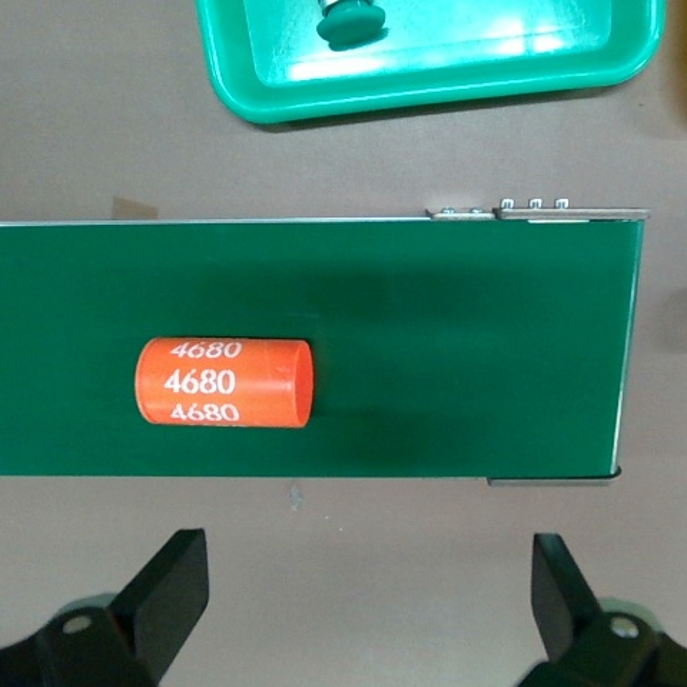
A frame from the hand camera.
does the gripper need to shift left to line up with the matching green plastic tray at pixel (441, 50)
Return a boolean.
False
What's the z-distance of the matching green plastic tray at pixel (441, 50) from the camera in cm? Reply in plain English.
32.4 centimeters, roughly.
